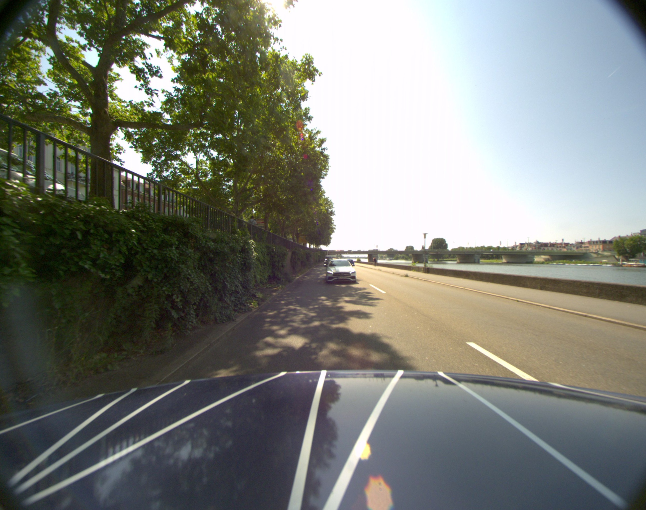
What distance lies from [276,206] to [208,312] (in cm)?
1167

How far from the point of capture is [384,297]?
915 centimetres

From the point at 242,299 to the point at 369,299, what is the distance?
459 centimetres

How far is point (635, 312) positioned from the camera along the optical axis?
680cm

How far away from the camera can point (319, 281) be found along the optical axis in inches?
622

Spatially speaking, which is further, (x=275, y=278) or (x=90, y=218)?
(x=275, y=278)

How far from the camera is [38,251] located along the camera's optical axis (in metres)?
2.33

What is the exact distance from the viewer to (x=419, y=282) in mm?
15733

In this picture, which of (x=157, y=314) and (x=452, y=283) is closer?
(x=157, y=314)

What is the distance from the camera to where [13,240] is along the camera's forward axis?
2.20 metres

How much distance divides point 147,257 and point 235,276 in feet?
10.2

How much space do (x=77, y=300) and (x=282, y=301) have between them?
20.7 ft

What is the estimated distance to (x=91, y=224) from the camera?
106 inches

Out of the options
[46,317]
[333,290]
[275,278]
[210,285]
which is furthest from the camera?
[275,278]

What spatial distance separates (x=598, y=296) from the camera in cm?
821

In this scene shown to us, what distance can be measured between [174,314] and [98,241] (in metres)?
1.60

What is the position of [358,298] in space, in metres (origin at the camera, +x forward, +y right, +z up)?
(8.97, 1.34, -1.64)

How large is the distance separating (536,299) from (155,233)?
40.5ft

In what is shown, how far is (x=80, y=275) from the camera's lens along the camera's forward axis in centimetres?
266

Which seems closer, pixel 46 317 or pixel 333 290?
pixel 46 317

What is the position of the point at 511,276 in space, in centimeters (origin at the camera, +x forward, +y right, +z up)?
(1232, 1016, -103)

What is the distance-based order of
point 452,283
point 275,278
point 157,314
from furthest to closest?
point 452,283
point 275,278
point 157,314

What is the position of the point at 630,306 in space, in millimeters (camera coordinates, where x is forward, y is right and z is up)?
(7344, 9913, -1582)
